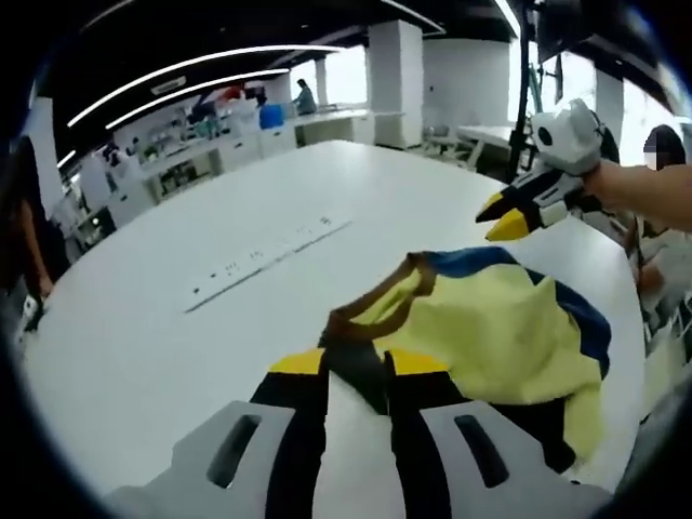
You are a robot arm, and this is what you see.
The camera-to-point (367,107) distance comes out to 407 centimetres.
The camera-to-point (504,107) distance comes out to 267 centimetres.
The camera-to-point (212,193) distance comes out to 58 centimetres.
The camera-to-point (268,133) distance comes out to 187 centimetres.
